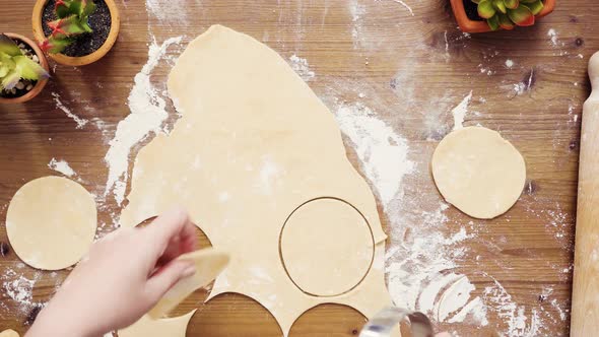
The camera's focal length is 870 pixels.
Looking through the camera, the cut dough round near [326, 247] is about 89.3 cm away.
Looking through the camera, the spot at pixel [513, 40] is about 93.1 cm away.
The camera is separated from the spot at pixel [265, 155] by 90.4 cm.
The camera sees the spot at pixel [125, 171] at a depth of 90.8 cm.
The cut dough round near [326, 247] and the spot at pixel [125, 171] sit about 22.3 cm from each other.
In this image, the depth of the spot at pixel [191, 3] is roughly 91.3 cm.
